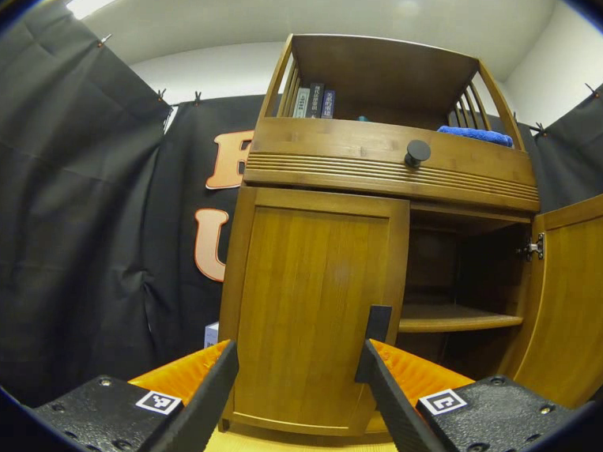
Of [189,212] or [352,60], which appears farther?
[189,212]

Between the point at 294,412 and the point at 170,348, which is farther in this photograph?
the point at 170,348

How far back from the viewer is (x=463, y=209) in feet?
1.151

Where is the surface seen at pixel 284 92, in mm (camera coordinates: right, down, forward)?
(-46, -400, 580)

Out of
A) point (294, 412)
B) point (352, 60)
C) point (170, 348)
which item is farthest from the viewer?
point (170, 348)

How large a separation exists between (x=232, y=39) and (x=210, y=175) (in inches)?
73.32

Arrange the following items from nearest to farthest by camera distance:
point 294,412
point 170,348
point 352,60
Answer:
1. point 294,412
2. point 352,60
3. point 170,348

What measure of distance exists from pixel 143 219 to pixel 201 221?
0.913 feet

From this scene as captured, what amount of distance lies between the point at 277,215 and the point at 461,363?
0.639m

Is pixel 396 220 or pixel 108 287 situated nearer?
pixel 396 220

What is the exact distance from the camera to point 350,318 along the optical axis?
341 millimetres

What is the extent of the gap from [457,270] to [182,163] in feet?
3.827

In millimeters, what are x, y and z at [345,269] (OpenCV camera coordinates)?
(64, 71, 355)

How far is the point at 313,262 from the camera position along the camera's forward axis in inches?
14.26

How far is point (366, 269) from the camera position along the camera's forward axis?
13.83 inches

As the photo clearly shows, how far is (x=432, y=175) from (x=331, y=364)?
14.50 inches

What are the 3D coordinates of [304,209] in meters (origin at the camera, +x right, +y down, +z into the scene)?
(0.005, -0.027, 0.375)

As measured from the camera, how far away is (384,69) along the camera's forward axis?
24.36 inches

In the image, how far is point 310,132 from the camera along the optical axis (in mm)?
410

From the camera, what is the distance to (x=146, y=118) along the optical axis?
0.939m

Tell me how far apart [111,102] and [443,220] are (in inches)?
48.50

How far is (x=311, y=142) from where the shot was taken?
0.402 metres

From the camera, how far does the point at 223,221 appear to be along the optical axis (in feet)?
3.034
